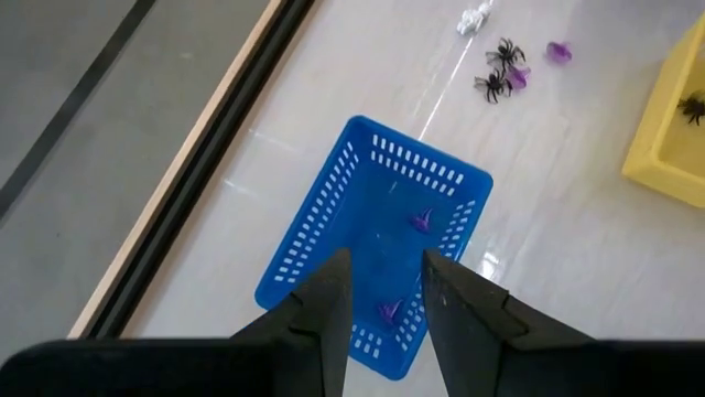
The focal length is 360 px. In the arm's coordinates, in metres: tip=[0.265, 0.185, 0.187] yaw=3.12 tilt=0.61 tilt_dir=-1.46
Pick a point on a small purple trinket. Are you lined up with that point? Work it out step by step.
Small purple trinket: pixel (559, 53)
Spot straight below the gripper: (390, 284)
Error right in the picture ≈ 0.160 m
Error up in the picture ≈ 0.204 m
Picture right, in the arm's axes = (cos(yaw), sin(yaw)) = (cos(3.12), sin(3.12)) = (-1.000, 0.022)
Picture up, in the arm's axes = (-sin(yaw), cos(yaw)) = (-0.022, -1.000)
Move = error right × picture right + error up × picture up = 0.160 × (-1.000, 0.022) + 0.204 × (-0.022, -1.000) = (-0.164, -0.200) m
Target = tip + move = (0.265, 0.185) + (-0.164, -0.200) = (0.101, -0.015) m
Length of the move = √((-0.164)² + (-0.200)²) = 0.259 m
Lined up (within 0.02 m)? 0.259 ≥ 0.02, so no
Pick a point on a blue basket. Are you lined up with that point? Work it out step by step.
Blue basket: pixel (388, 178)
Spot straight below the gripper: (390, 284)
Error right in the picture ≈ 0.000 m
Error up in the picture ≈ 0.090 m
Picture right, in the arm's axes = (cos(yaw), sin(yaw)) = (cos(3.12), sin(3.12)) = (-1.000, 0.022)
Picture up, in the arm's axes = (-sin(yaw), cos(yaw)) = (-0.022, -1.000)
Move = error right × picture right + error up × picture up = 0.000 × (-1.000, 0.022) + 0.090 × (-0.022, -1.000) = (-0.002, -0.090) m
Target = tip + move = (0.265, 0.185) + (-0.002, -0.090) = (0.263, 0.095) m
Length of the move = √((-0.002)² + (-0.090)²) = 0.090 m
Lined up (within 0.02 m)? 0.090 ≥ 0.02, so no
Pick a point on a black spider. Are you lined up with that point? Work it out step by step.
Black spider: pixel (496, 82)
Spot straight below the gripper: (390, 284)
Error right in the picture ≈ 0.100 m
Error up in the picture ≈ 0.178 m
Picture right, in the arm's axes = (cos(yaw), sin(yaw)) = (cos(3.12), sin(3.12)) = (-1.000, 0.022)
Picture up, in the arm's axes = (-sin(yaw), cos(yaw)) = (-0.022, -1.000)
Move = error right × picture right + error up × picture up = 0.100 × (-1.000, 0.022) + 0.178 × (-0.022, -1.000) = (-0.104, -0.176) m
Target = tip + move = (0.265, 0.185) + (-0.104, -0.176) = (0.161, 0.009) m
Length of the move = √((-0.104)² + (-0.176)²) = 0.204 m
Lined up (within 0.02 m)? 0.204 ≥ 0.02, so no
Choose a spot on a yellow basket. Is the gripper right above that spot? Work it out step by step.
Yellow basket: pixel (666, 167)
Spot straight below the gripper: (390, 284)
Error right in the picture ≈ 0.192 m
Error up in the picture ≈ 0.076 m
Picture right, in the arm's axes = (cos(yaw), sin(yaw)) = (cos(3.12), sin(3.12)) = (-1.000, 0.022)
Picture up, in the arm's axes = (-sin(yaw), cos(yaw)) = (-0.022, -1.000)
Move = error right × picture right + error up × picture up = 0.192 × (-1.000, 0.022) + 0.076 × (-0.022, -1.000) = (-0.194, -0.072) m
Target = tip + move = (0.265, 0.185) + (-0.194, -0.072) = (0.071, 0.113) m
Length of the move = √((-0.194)² + (-0.072)²) = 0.207 m
Lined up (within 0.02 m)? 0.207 ≥ 0.02, so no
